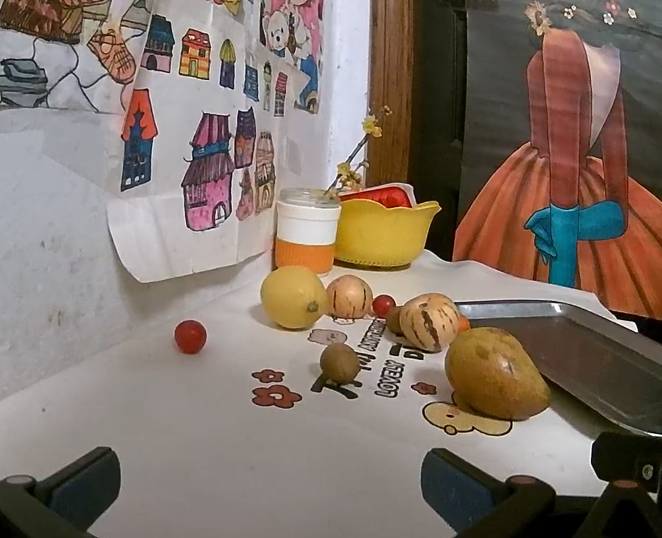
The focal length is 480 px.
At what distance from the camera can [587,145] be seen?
940 mm

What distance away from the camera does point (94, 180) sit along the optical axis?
29.4 centimetres

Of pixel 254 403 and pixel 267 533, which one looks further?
pixel 254 403

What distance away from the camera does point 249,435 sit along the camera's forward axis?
0.235m

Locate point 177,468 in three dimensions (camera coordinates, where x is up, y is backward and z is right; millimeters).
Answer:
(-93, -198, -71)

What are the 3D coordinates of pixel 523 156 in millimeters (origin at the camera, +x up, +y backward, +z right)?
(261, -980, 434)

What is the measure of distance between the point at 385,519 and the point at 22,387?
8.92 inches

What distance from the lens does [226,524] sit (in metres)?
0.167

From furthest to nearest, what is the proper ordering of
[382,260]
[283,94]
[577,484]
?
[382,260] → [283,94] → [577,484]

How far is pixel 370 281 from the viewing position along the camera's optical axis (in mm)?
630

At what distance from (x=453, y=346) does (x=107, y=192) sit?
10.27 inches

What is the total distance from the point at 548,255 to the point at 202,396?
94.6 cm

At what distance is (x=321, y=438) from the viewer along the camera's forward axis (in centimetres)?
24.1

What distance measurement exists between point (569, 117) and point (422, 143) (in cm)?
35.7

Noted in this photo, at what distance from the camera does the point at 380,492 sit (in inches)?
7.87

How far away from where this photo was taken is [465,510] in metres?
0.106

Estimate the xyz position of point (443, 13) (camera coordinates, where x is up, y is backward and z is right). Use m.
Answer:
(0.595, -0.952, 0.271)

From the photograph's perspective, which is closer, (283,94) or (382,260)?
(283,94)

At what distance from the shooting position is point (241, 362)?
0.328 metres

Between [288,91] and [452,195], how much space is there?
1.755 feet

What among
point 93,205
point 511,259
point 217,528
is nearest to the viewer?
point 217,528

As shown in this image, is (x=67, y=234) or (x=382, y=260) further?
(x=382, y=260)

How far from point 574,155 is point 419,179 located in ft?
1.226
